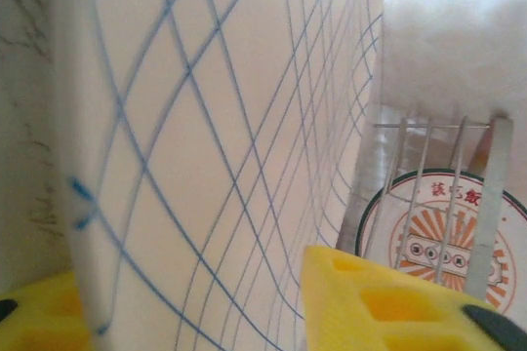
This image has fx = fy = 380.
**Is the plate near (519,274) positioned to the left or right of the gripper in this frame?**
right

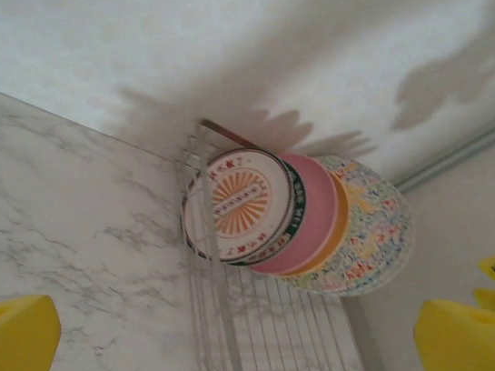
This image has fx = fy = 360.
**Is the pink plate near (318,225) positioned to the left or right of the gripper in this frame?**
right

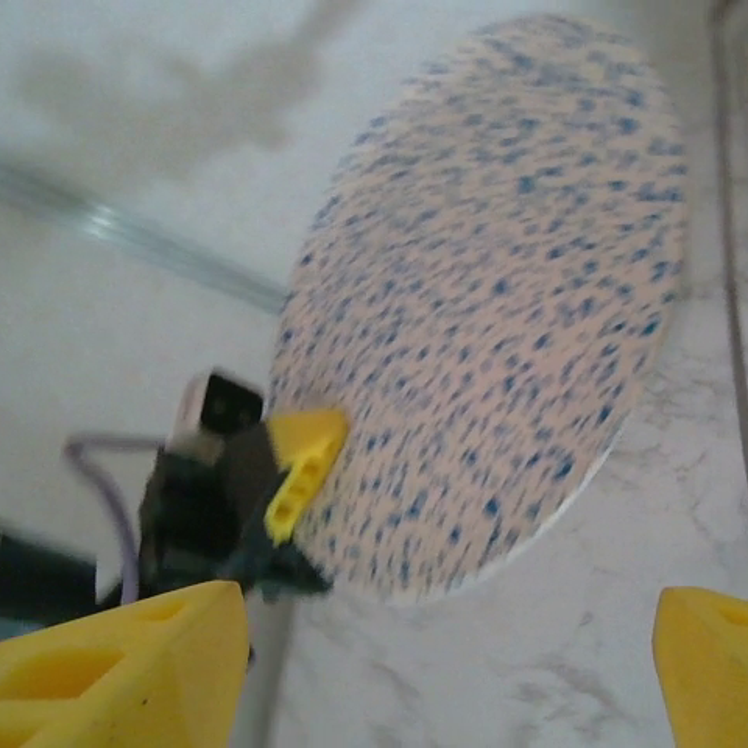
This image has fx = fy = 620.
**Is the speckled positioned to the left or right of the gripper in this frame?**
right

